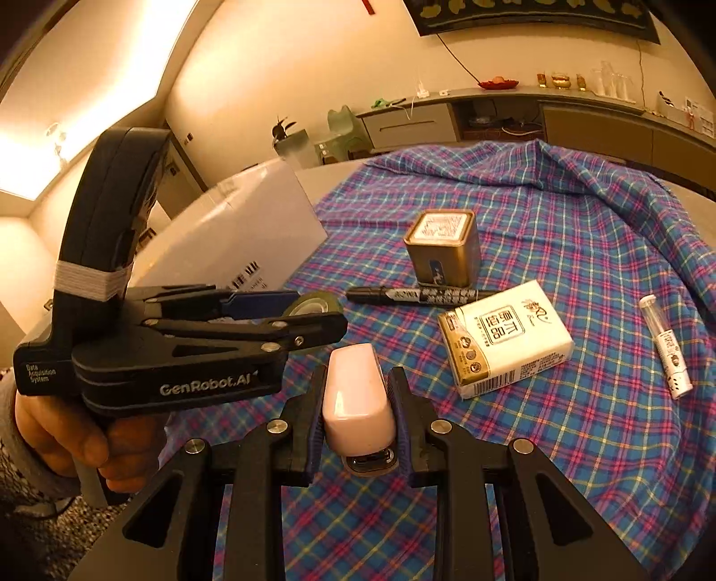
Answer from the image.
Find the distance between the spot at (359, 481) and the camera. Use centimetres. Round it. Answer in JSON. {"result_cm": 14}
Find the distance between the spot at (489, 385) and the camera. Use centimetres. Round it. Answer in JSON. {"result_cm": 14}
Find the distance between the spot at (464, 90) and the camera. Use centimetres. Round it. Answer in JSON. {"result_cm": 114}
